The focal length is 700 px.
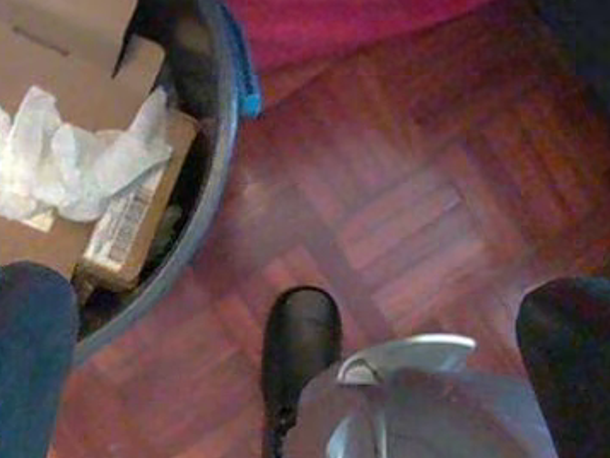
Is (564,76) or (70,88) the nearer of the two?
(70,88)

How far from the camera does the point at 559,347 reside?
0.093m

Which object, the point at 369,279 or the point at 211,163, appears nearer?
the point at 211,163

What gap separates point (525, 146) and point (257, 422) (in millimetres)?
359

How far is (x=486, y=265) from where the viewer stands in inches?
25.80

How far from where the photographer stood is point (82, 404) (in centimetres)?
61.0

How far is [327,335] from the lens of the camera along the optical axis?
0.625 metres

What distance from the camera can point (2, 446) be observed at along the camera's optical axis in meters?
0.065

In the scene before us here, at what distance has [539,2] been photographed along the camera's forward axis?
65.1 cm

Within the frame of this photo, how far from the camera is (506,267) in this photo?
656 millimetres

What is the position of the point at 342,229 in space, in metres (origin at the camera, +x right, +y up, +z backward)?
(0.032, -0.002, -0.644)

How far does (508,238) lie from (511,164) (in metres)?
0.069

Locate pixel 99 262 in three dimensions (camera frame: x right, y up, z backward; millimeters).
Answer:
(-140, -23, -459)

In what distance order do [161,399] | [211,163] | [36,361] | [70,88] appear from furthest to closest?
[161,399] → [70,88] → [211,163] → [36,361]

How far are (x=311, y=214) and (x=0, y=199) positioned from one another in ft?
0.918

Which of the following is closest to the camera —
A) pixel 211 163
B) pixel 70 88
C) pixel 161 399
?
pixel 211 163

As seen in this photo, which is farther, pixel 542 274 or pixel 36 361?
pixel 542 274

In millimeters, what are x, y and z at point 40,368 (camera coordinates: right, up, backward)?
(-31, -16, -77)

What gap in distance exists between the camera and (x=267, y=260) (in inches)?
25.02

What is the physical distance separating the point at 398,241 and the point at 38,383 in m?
0.584

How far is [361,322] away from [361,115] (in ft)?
0.624

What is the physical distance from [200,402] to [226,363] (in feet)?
0.141

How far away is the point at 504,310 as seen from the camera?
2.159ft
